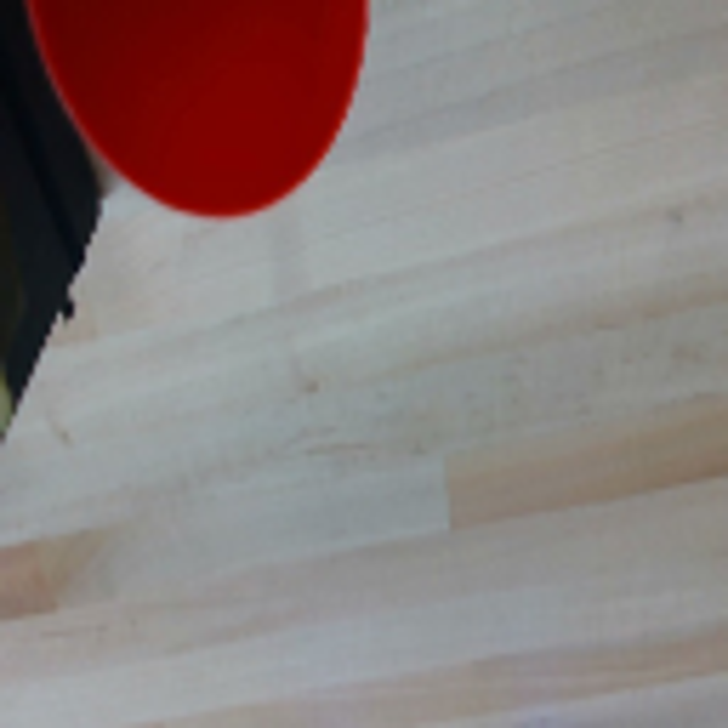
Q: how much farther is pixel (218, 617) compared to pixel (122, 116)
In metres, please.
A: 0.186 meters.
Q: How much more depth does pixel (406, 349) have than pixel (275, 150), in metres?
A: 0.114 meters.
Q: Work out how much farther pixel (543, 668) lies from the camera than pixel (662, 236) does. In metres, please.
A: 0.106 meters.
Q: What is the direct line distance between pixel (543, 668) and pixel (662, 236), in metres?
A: 0.190 meters.
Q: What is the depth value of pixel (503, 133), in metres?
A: 0.249 meters.
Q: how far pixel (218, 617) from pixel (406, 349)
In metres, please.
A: 0.151 meters.
